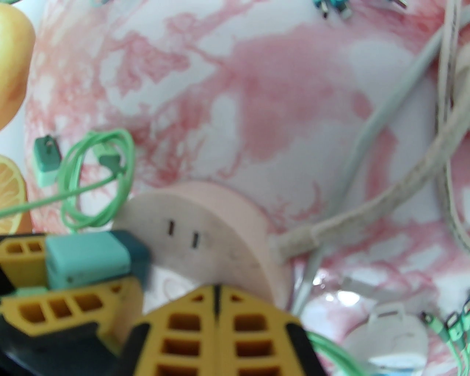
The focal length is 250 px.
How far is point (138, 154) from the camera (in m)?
0.148
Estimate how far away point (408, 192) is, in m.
0.072
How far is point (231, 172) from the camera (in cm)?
11.5
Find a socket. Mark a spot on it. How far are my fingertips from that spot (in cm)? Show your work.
Where the fingertips would meet: pixel (225, 299), depth ≈ 9.0 cm
Socket: pixel (201, 231), depth ≈ 9.4 cm
Forward = object depth − fingertip depth = 9.4 − 9.0 = 0.4 cm
Right of the fingertips ≈ -1.0 cm
Down from the fingertips ≈ -2.8 cm
Distance = √(forward² + right² + down²) = √(0.4² + (-1.0)² + (-2.8)²) = 3.0 cm
